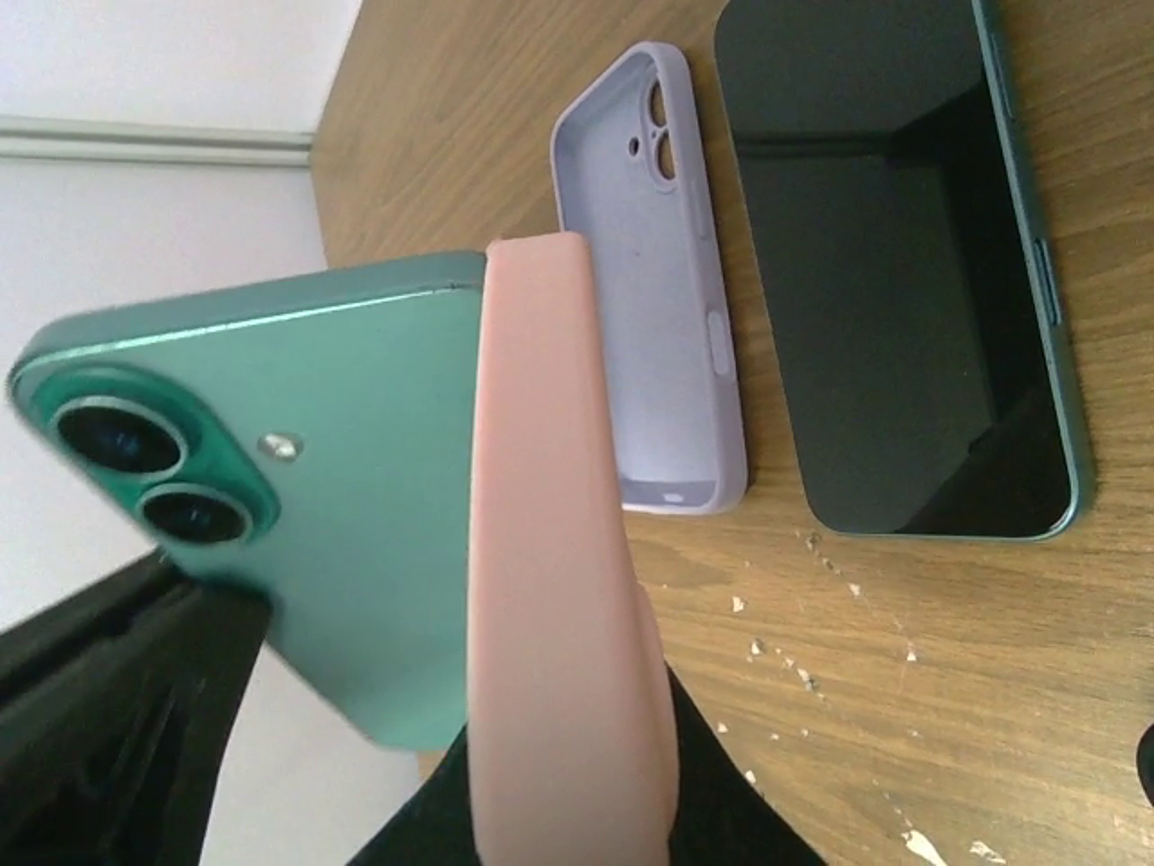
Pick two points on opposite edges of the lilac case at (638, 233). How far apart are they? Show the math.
Physical size ~ 15.3 cm
Edges: (611, 66), (684, 513)
Apparent size = sqrt((684 - 611)**2 + (513 - 66)**2) = 453 px
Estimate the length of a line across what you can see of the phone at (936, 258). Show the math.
Physical size ~ 7.0 cm
Edges: (764, 294), (1047, 236)
Apparent size = sqrt((1047 - 764)**2 + (294 - 236)**2) = 289 px
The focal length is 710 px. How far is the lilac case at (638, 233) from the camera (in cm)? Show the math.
Distance from the camera = focal length * physical size / apparent size = 710 * 15.3 / 453 = 24.0 cm
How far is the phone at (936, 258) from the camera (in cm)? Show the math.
Distance from the camera = focal length * physical size / apparent size = 710 * 7.0 / 289 = 17.2 cm
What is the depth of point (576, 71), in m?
0.271
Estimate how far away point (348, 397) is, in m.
0.093
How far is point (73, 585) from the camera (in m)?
0.619
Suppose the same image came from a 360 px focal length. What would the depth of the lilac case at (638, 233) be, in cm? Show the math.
Distance from the camera = focal length * physical size / apparent size = 360 * 15.3 / 453 = 12.2 cm
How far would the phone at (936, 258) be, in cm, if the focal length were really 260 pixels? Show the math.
Distance from the camera = focal length * physical size / apparent size = 260 * 7.0 / 289 = 6.3 cm
